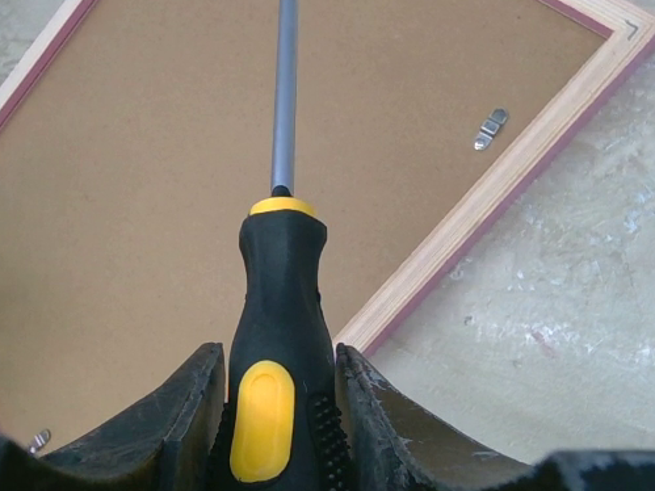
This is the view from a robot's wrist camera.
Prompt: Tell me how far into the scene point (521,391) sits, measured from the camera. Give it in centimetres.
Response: It's roughly 27 centimetres from the lens.

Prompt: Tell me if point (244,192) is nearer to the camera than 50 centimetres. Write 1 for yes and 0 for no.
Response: 1

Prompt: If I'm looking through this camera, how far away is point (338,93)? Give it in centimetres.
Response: It's 33 centimetres away.

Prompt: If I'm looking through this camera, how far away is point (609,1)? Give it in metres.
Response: Point (609,1) sits about 0.29 metres away.

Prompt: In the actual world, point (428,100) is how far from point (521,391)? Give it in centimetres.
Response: approx 16 centimetres

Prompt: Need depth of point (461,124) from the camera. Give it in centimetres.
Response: It's about 31 centimetres away.

